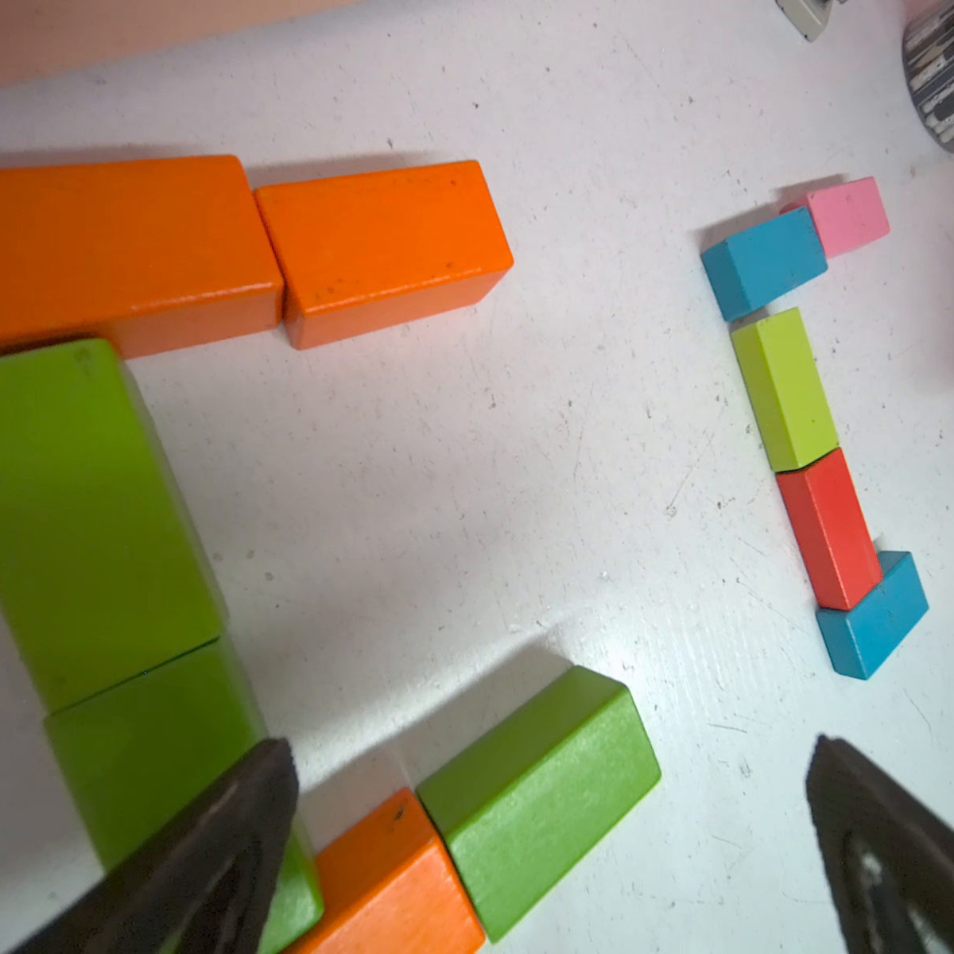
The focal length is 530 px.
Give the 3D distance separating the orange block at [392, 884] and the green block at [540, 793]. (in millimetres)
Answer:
38 mm
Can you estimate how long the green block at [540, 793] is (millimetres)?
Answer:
59 mm
